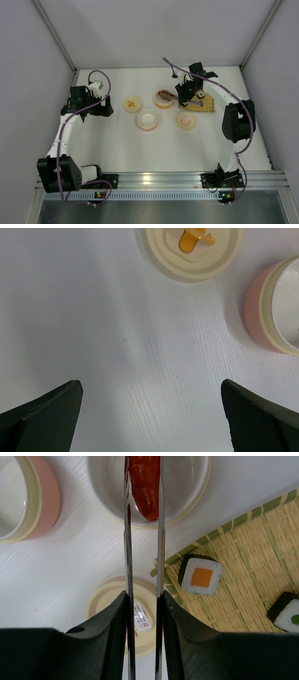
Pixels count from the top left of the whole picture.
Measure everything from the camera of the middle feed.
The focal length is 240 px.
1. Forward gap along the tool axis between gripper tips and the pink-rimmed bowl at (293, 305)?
6.4 in
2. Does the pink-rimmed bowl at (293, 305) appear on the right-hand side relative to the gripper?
yep
